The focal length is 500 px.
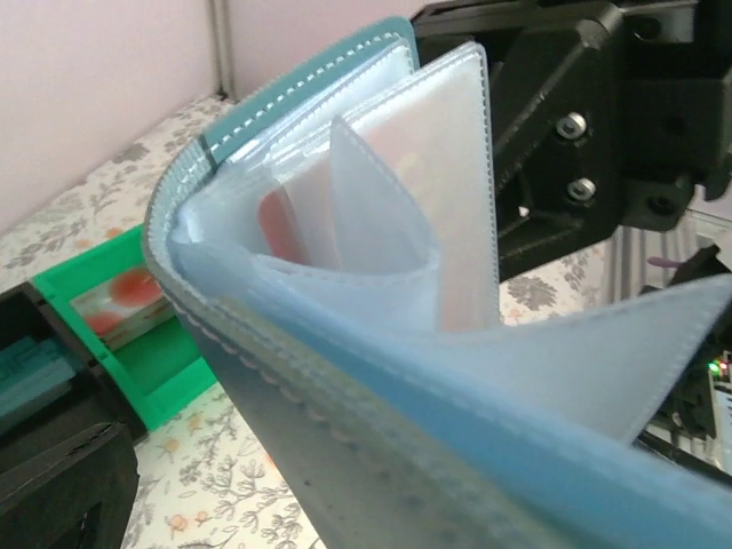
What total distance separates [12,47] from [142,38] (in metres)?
0.205

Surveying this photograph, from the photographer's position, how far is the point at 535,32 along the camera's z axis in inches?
4.87

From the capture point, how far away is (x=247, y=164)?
0.271ft

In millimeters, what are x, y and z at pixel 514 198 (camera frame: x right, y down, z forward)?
(45, -23, 152)

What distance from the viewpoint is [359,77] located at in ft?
0.314

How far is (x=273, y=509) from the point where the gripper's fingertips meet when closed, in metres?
0.366

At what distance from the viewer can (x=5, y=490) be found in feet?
0.212

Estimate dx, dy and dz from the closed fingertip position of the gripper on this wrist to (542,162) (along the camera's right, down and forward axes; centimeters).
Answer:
(4.9, -6.5, 4.4)

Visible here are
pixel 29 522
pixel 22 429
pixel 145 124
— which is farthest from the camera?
pixel 145 124

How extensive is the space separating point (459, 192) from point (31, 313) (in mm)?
487

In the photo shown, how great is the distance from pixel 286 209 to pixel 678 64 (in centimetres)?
11.0

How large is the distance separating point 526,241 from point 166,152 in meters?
0.709

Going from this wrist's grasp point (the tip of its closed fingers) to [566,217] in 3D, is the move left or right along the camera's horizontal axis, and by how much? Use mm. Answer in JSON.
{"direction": "right", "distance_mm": 59}

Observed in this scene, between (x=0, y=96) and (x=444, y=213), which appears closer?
(x=444, y=213)

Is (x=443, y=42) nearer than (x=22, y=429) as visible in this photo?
Yes

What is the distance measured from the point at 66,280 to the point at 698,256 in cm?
61.2

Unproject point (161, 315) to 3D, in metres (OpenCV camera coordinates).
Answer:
(-0.215, 0.043, 0.517)

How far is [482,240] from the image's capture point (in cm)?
11.9

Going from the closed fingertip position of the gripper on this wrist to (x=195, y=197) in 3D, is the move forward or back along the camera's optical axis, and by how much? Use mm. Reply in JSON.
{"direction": "back", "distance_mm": 22}

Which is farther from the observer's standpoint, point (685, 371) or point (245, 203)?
point (685, 371)

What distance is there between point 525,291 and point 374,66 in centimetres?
55.9

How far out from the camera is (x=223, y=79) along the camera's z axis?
2.928 feet

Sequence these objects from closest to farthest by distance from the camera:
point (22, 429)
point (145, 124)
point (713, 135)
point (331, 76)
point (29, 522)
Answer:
point (29, 522) < point (331, 76) < point (713, 135) < point (22, 429) < point (145, 124)

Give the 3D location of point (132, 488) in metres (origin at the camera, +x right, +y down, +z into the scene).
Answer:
(-0.046, 0.042, 0.095)

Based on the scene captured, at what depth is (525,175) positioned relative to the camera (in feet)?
0.477

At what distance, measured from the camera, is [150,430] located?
0.418m

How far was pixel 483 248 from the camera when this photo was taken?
4.75 inches
